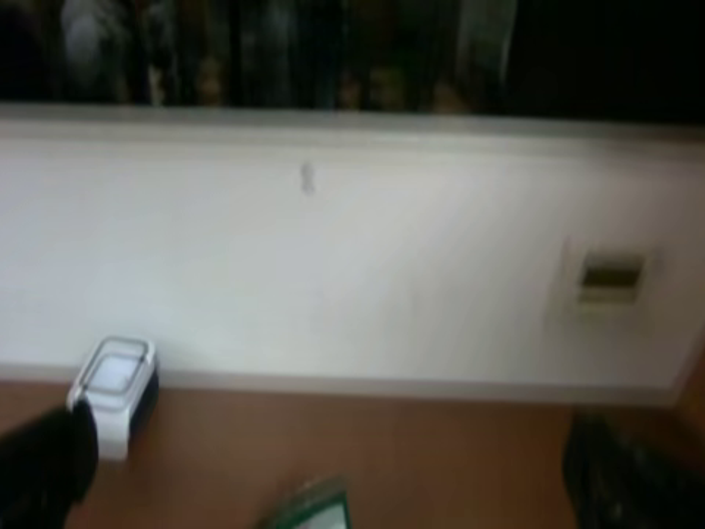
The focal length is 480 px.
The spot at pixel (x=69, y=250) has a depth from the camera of 61.1 cm.
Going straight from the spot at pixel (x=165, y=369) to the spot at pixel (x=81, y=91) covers 40.7 cm.
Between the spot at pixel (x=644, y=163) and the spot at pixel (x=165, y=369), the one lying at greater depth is the spot at pixel (x=165, y=369).
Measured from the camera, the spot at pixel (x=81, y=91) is 54.5 cm away.
